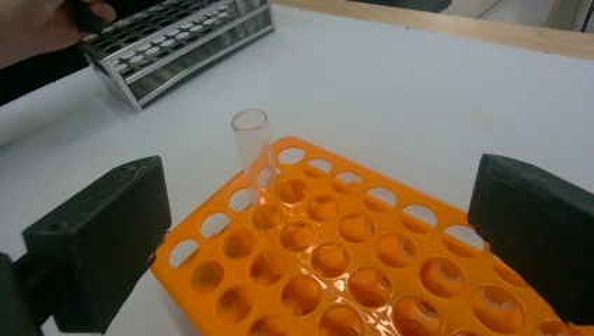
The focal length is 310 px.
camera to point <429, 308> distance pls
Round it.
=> 13 centimeters.
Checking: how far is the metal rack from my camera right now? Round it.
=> 38 centimeters.
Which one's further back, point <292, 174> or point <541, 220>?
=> Point <292, 174>.
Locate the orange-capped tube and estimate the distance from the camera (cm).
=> Orange-capped tube not found.
